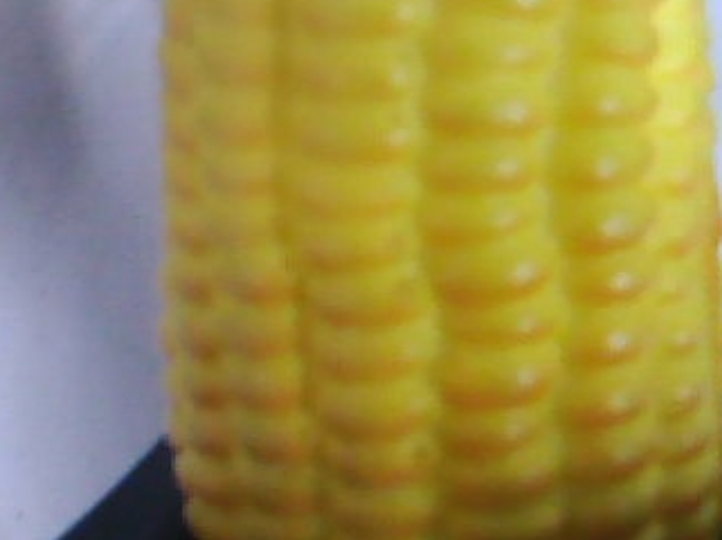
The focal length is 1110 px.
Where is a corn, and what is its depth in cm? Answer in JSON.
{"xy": [448, 325], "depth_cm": 7.7}
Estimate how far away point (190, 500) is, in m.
0.09
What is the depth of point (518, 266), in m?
0.08
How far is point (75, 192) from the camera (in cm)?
17.6
